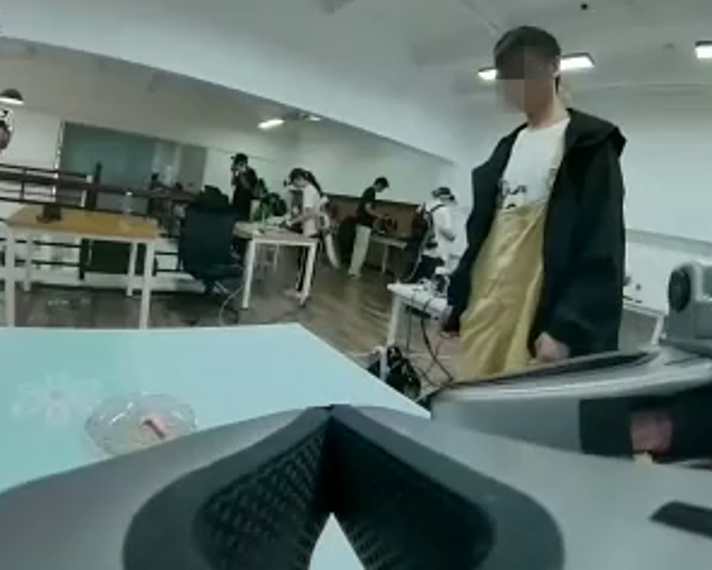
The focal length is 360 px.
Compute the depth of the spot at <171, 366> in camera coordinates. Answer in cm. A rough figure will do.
Estimated at 69 cm.
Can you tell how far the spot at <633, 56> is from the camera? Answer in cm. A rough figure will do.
About 291 cm.
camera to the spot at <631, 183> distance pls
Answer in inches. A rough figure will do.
Around 136 in.
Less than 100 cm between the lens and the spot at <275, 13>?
No.
